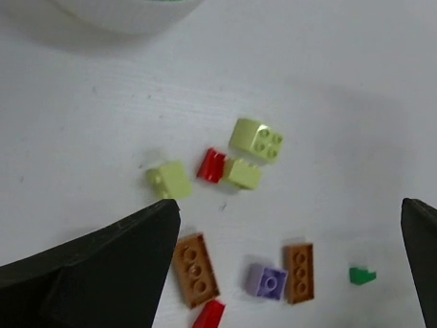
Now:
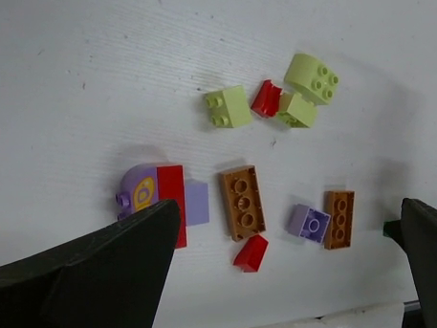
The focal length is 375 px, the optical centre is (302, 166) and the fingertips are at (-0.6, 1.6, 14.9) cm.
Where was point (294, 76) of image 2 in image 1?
[237, 140]
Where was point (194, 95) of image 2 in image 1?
[136, 172]
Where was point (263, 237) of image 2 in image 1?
[219, 301]
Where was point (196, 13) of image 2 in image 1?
[132, 96]
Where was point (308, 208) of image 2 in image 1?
[263, 268]
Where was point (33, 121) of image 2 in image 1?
out of view
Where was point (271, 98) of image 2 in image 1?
[214, 166]
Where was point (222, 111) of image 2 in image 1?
[162, 187]
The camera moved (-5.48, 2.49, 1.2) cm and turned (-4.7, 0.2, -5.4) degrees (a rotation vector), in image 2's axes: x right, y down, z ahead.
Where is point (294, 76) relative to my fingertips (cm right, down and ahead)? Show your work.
Match in image 1: (237, 140)
Lens distortion: small
Without the rotation = (237, 140) rotated by (4.7, -0.2, 5.4) degrees = (239, 103)
Shift in x = 239 - 294 = -55 px
Pixels from centre = 239 - 302 = -63 px
Depth = (focal length · move right - pixels from centre · move ahead) / shift = (375 · (-5.48) - (-63) · 1.2) / (-55) = (-2055 - (-75.6)) / (-55) = -1979.4 / (-55) = 36.0 cm
Right of the camera = (x - centre x) · depth / focal length = (294 - 302) · 36.0 / 375 = -0.8 cm
Down from the camera = (y - centre y) · depth / focal length = (76 - 166) · 36.0 / 375 = -8.6 cm
From the fingertips = (right, down, depth) - fingertips = (-0.8, -8.6, 36.0) - (-0.6, 1.6, 14.9) = (-0.2, -10.2, 21.1) cm
Between the fingers? no
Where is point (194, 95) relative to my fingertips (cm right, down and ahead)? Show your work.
Match in image 1: (136, 172)
Lens distortion: small
Without the rotation = (136, 172) rotated by (4.7, -0.2, 5.4) degrees = (135, 125)
Shift in x = 135 - 194 = -59 px
Pixels from centre = 135 - 302 = -167 px
Depth = (focal length · move right - pixels from centre · move ahead) / shift = (375 · (-5.48) - (-167) · 1.2) / (-59) = (-2055 - (-200.4)) / (-59) = -1854.6 / (-59) = 31.4 cm
Right of the camera = (x - centre x) · depth / focal length = (194 - 302) · 31.4 / 375 = -9.0 cm
Down from the camera = (y - centre y) · depth / focal length = (95 - 166) · 31.4 / 375 = -5.9 cm
From the fingertips = (right, down, depth) - fingertips = (-9.0, -5.9, 31.4) - (-0.6, 1.6, 14.9) = (-8.4, -7.5, 16.5) cm
Between the fingers? no
